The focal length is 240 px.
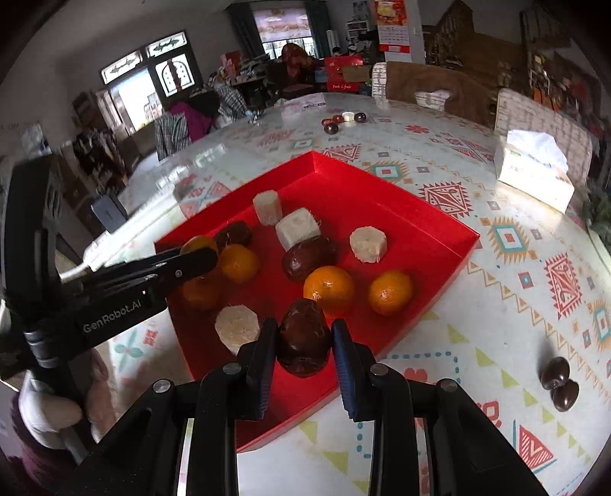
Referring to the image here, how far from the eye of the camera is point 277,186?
0.953 feet

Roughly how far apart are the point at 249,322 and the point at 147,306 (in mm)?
75

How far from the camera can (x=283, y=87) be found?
269.9 cm

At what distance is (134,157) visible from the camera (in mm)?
3268

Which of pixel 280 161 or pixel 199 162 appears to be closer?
pixel 280 161

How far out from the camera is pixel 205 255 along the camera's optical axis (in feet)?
0.52

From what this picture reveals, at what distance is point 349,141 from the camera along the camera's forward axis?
0.37 meters

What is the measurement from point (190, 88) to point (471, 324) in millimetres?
5509

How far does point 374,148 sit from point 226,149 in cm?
33.0

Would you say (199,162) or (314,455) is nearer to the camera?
(314,455)

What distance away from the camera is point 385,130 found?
0.39m

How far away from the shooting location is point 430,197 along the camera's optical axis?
24.2cm

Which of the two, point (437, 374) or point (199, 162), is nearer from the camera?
point (437, 374)

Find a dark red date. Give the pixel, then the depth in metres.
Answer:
(303, 335), 0.106 metres

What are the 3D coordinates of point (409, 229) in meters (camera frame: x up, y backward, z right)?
(0.034, -0.212, 0.106)

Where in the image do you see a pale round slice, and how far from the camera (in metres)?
[236, 327], 0.155 metres

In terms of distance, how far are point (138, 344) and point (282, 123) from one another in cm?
56.0

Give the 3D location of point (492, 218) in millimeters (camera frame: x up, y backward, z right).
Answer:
(52, -203, 221)

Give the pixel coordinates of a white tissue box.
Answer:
(535,171)

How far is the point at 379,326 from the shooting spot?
16.1cm
